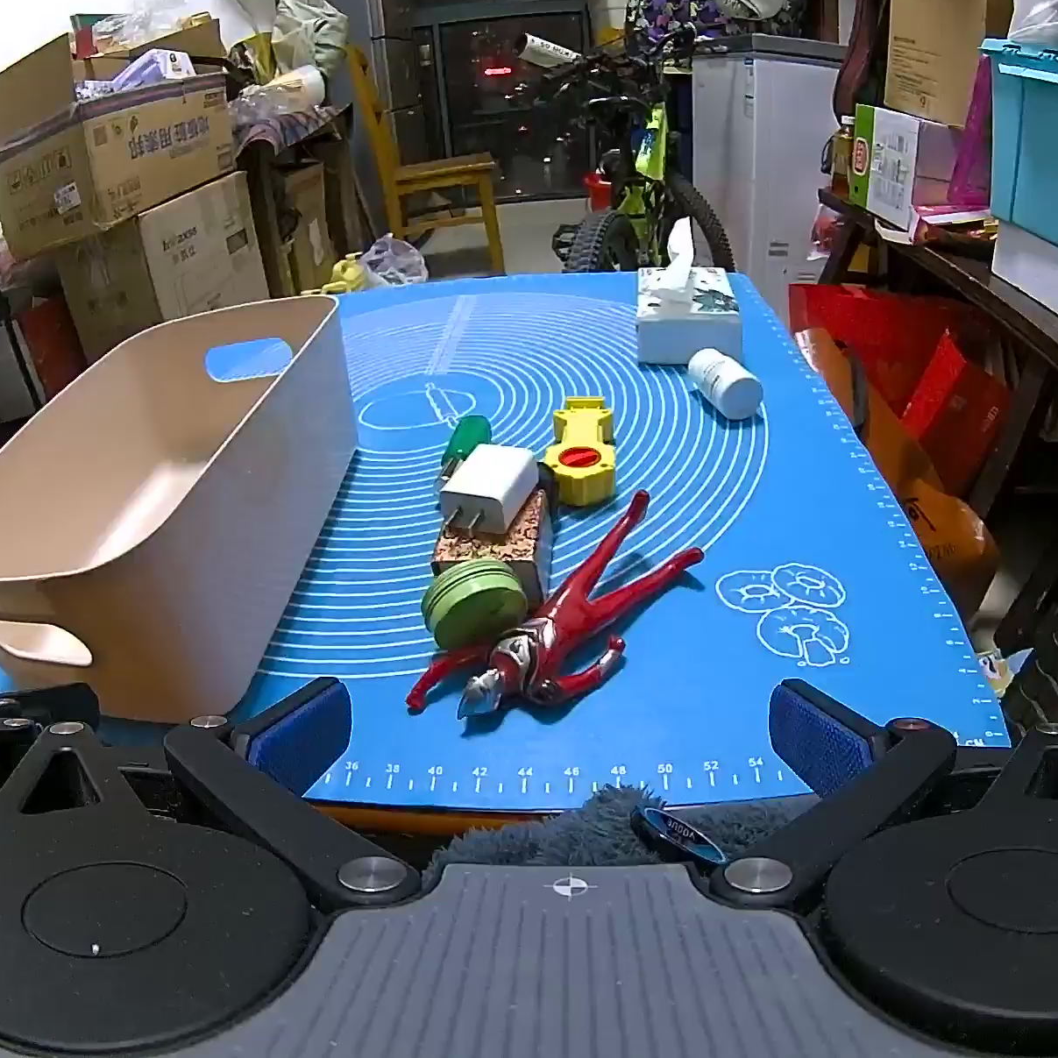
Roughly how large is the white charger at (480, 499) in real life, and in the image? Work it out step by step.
Physical span ≈ 5.3 cm
Edges: (460, 530), (516, 448)
Span in the image = √((516 − 460)² + (530 − 448)²) = 99 px
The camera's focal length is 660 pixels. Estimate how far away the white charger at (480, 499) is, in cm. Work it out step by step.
Depth = focal length × physical span / span in the image = 660 × 5.3 / 99 = 35.3 cm
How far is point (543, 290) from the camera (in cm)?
73.7
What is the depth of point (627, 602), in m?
0.328
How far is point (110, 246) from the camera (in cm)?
86.1
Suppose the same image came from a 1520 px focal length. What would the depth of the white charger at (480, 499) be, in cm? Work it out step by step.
Depth = focal length × physical span / span in the image = 1520 × 5.3 / 99 = 81.4 cm
